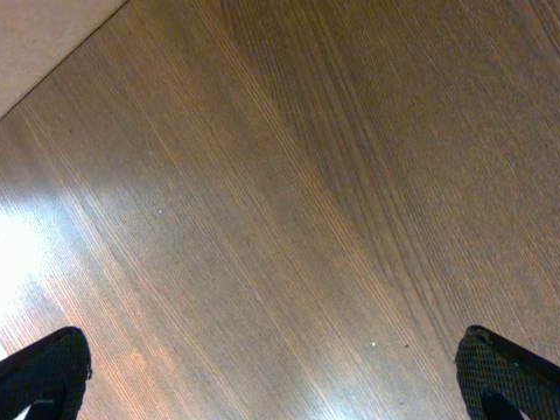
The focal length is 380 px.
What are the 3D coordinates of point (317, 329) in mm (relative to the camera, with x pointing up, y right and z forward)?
(-99, 31, 313)

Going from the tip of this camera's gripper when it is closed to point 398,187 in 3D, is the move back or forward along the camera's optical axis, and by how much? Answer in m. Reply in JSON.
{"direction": "forward", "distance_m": 0.187}

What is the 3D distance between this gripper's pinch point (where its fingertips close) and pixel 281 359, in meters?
0.25

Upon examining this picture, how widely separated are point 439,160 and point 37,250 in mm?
367

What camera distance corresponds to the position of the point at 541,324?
27.6 cm

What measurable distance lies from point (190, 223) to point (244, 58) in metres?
0.14

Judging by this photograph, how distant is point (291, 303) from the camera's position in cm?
31.5

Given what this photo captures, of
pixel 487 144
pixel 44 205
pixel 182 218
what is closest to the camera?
pixel 487 144

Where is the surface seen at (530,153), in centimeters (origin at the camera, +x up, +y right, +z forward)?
(3.9, 17.3, 26.0)

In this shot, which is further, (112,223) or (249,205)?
(112,223)

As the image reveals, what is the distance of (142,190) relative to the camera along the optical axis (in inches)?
12.87

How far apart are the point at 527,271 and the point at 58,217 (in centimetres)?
39.5

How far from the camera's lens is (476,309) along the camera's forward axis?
0.933ft

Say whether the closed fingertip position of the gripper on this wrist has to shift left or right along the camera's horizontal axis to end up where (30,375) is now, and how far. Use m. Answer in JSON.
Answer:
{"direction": "left", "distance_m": 0.047}

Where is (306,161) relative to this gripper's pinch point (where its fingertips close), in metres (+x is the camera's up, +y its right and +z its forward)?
(0.071, 0.022, 0.198)

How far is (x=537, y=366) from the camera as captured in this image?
0.07 meters

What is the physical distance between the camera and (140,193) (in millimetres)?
328

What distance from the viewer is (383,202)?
0.29 meters

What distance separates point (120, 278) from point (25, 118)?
0.17 m

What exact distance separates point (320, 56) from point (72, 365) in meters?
0.26

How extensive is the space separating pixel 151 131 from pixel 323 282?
0.19m

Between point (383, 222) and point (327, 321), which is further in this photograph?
point (327, 321)

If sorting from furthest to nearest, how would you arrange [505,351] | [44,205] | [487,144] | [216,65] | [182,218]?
[44,205]
[182,218]
[216,65]
[487,144]
[505,351]

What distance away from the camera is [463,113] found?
26.5cm

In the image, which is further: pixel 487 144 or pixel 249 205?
pixel 249 205

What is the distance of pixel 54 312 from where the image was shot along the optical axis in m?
0.37

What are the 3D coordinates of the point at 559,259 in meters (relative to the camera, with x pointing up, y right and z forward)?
(-0.035, 0.198, 0.267)
